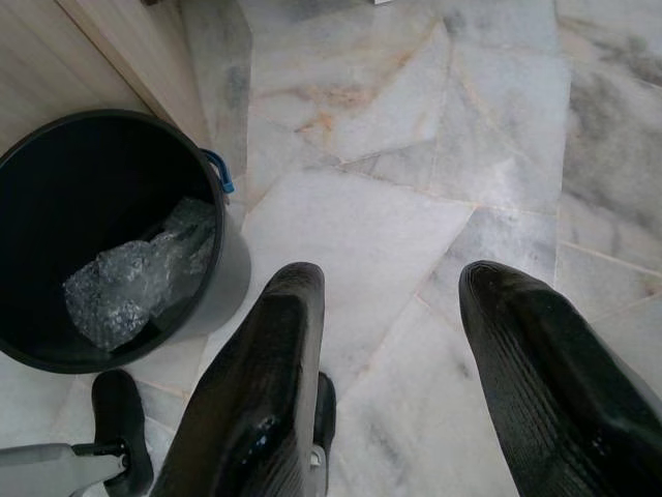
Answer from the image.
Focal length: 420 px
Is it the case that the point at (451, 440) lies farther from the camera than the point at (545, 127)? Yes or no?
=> No.
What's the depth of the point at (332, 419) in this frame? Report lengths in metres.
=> Depth: 0.64m.
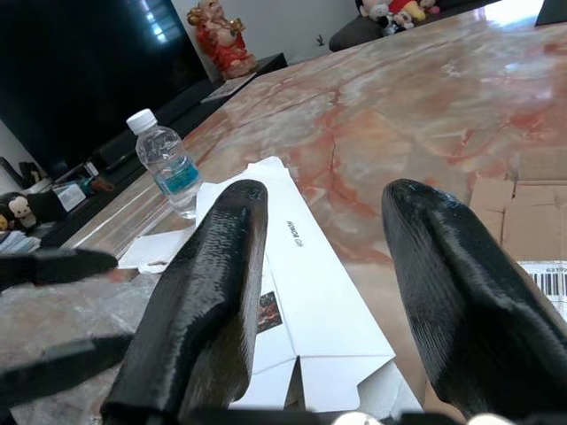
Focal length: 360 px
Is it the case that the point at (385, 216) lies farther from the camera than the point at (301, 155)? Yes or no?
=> No.
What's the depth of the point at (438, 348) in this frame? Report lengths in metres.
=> Depth: 0.07m.
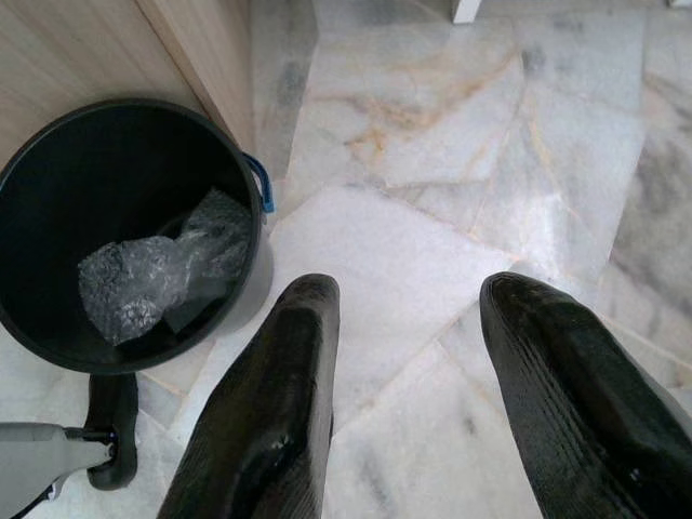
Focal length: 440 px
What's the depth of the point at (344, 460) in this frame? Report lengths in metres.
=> Depth: 0.66m.
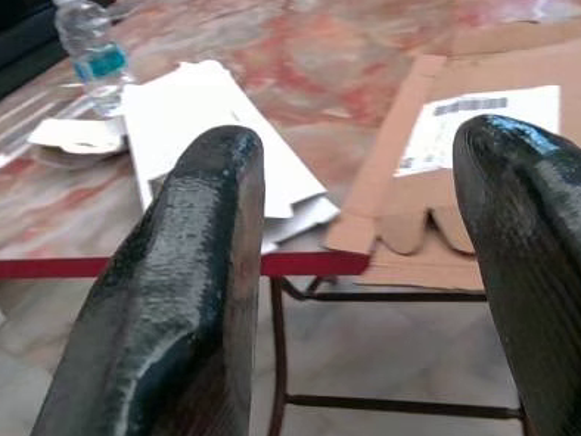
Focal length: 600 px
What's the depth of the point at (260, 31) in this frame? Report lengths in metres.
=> Depth: 0.72m.
